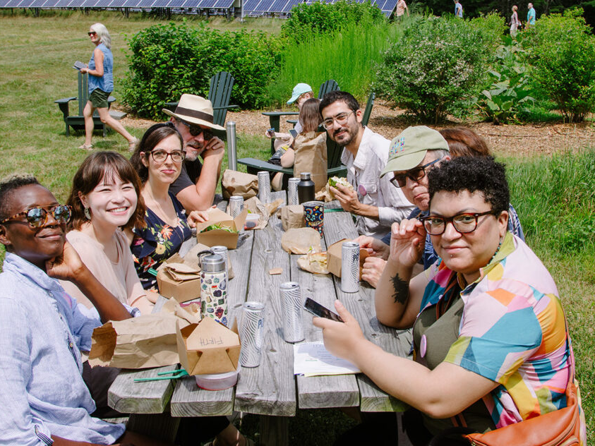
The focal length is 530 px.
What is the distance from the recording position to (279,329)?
2.17 metres

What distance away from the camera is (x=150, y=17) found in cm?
2913

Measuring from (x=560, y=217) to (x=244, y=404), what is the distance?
453 cm

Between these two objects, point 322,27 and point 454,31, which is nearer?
point 454,31

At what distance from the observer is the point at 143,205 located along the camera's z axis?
3.03 meters

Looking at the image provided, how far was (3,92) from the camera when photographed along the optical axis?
13997 mm

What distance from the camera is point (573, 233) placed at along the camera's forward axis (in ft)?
16.3

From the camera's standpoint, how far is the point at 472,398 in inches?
59.6

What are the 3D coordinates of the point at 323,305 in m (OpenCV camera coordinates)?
(0.12, 0.37, 2.39)

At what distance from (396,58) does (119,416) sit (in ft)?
32.0

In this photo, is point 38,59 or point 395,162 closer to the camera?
point 395,162

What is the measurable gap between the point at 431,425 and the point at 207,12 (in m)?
33.8

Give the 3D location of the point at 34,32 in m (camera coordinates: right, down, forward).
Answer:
(-11.98, -8.71, 24.33)

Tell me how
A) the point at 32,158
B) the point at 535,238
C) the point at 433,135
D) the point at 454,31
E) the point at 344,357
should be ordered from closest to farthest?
the point at 344,357 < the point at 433,135 < the point at 535,238 < the point at 32,158 < the point at 454,31

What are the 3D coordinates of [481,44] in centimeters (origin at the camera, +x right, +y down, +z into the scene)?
(406, -394, 1155)

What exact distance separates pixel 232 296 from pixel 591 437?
80.1 inches

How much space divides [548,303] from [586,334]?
8.31ft

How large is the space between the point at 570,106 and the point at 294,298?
1008cm

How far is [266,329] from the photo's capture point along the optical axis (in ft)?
7.14

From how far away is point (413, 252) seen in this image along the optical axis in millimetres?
2145

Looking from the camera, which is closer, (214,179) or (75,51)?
(214,179)

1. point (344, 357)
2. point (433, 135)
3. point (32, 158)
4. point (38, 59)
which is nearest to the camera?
point (344, 357)

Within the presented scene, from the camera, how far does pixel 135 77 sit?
1099 centimetres
